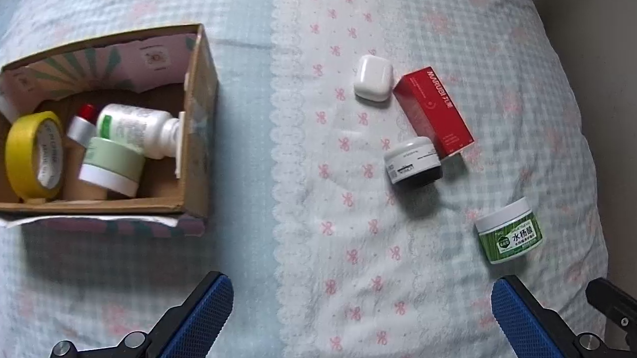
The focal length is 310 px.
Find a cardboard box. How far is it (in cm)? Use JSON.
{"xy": [195, 123], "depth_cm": 22.0}
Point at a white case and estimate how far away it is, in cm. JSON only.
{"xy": [373, 77], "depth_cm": 33.8}
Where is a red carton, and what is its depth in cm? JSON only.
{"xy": [433, 114], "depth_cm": 32.3}
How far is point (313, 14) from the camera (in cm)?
35.0
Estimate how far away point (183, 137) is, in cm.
20.3
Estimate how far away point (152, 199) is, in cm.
19.4
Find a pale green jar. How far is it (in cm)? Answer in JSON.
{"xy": [111, 167], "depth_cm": 21.1}
